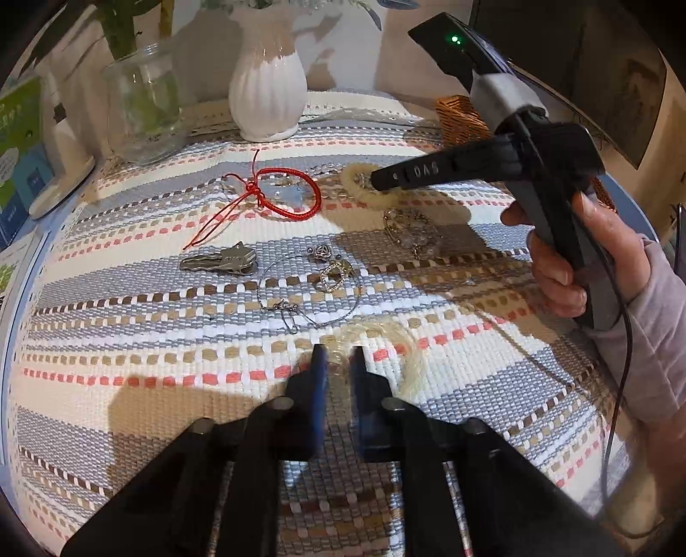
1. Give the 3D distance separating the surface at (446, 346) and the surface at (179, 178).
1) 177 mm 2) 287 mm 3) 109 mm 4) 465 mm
2) 287 mm
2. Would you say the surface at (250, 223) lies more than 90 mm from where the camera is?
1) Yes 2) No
1) Yes
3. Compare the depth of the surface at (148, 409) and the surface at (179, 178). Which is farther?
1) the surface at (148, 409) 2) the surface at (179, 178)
2) the surface at (179, 178)
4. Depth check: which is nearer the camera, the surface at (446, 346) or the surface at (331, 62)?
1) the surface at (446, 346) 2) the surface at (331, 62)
1) the surface at (446, 346)
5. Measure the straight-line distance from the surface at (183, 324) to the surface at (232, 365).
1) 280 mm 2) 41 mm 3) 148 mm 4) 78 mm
2) 41 mm
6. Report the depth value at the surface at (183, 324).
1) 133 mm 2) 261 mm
1) 133 mm
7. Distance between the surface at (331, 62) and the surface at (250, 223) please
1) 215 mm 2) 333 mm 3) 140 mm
2) 333 mm
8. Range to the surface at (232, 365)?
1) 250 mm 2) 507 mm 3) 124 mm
3) 124 mm
